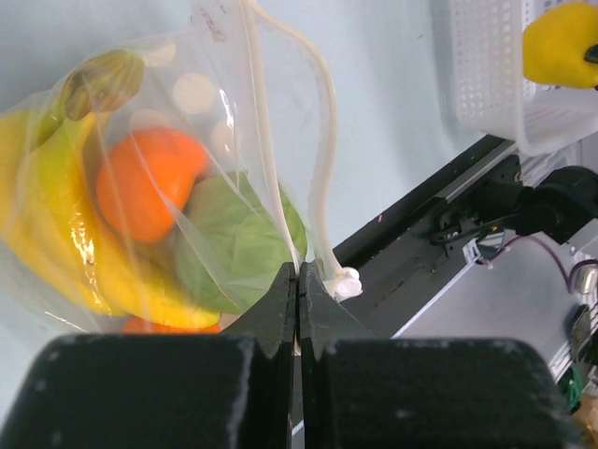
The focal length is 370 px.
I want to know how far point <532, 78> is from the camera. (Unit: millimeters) approx. 392 mm
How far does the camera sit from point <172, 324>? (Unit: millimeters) approx. 251 mm
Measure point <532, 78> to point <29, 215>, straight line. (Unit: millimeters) approx. 475 mm
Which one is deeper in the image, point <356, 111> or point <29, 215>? point <356, 111>
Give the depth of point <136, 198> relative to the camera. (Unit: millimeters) approx. 234 mm
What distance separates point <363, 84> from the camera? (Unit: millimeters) approx. 394 mm
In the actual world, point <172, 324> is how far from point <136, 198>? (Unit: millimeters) approx. 89 mm
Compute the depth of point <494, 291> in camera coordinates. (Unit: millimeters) approx. 605 mm
